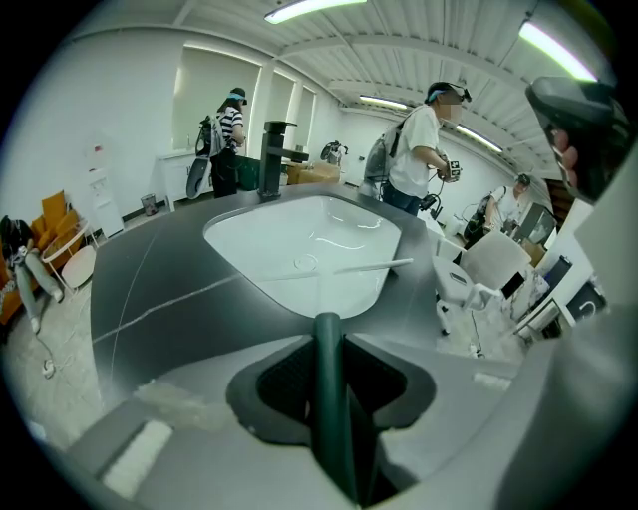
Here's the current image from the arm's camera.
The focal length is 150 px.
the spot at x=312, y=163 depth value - 2.79 metres
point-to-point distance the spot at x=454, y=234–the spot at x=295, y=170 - 4.48 metres
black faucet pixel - x=274, y=160
